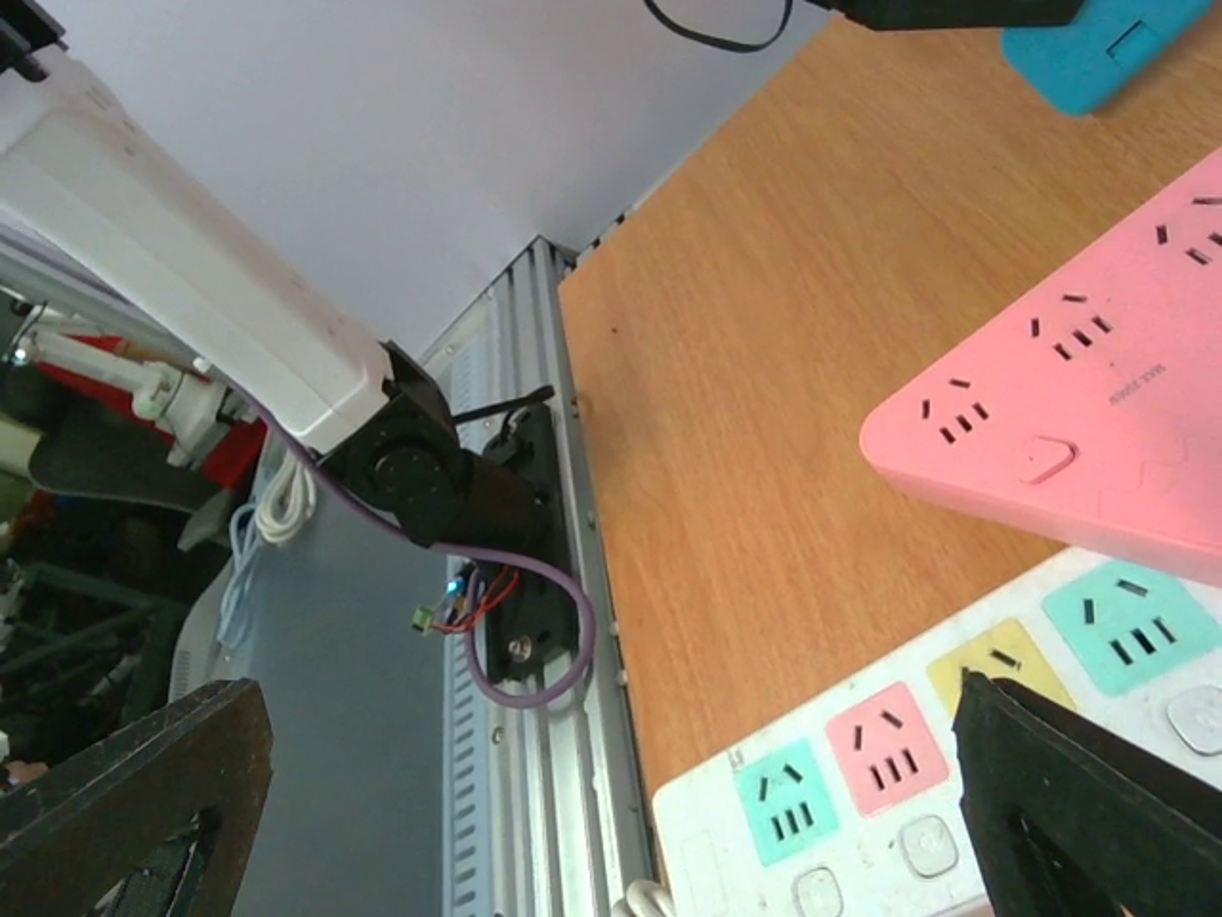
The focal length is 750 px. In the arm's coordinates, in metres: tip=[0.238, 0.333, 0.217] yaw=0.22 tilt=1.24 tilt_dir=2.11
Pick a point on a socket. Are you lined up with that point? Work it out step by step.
Socket: at (1131, 621)
Where the gripper would land if lowered straight down: (1100, 896)
Error right in the picture ~ 0.039 m
Error up in the picture ~ 0.062 m
Picture right, in the arm's axes = (cos(yaw), sin(yaw)) = (cos(0.22), sin(0.22)) = (0.976, 0.218)
Picture up, in the arm's axes = (-sin(yaw), cos(yaw)) = (-0.218, 0.976)
Move = error right * picture right + error up * picture up = 0.039 * (0.976, 0.218) + 0.062 * (-0.218, 0.976) = (0.025, 0.069) m
Target = tip + move = (0.238, 0.333) + (0.025, 0.069) = (0.263, 0.402) m
Length of the move = sqrt(0.025**2 + 0.069**2) = 0.073 m
Lined up (within 0.02 m)? 0.073 >= 0.02, so no
